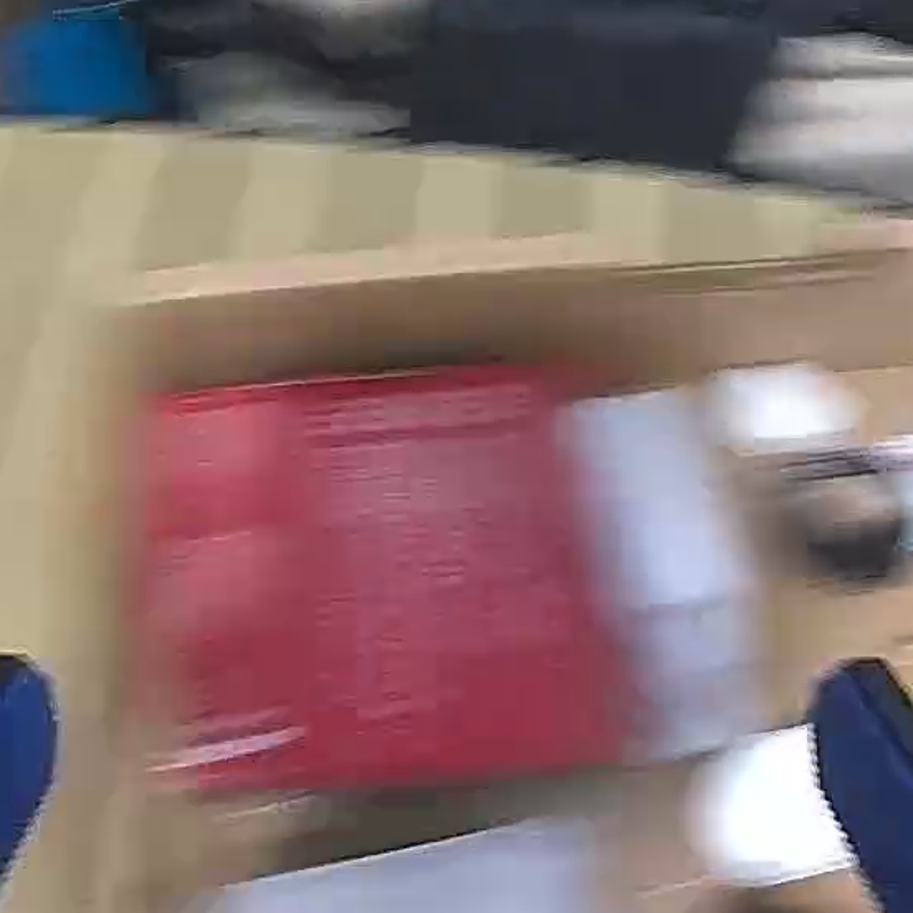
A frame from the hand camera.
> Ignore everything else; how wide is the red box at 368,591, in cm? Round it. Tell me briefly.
The red box at 368,591 is approximately 11 cm in width.
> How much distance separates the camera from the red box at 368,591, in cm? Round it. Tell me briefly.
The red box at 368,591 is at a depth of 24 cm.
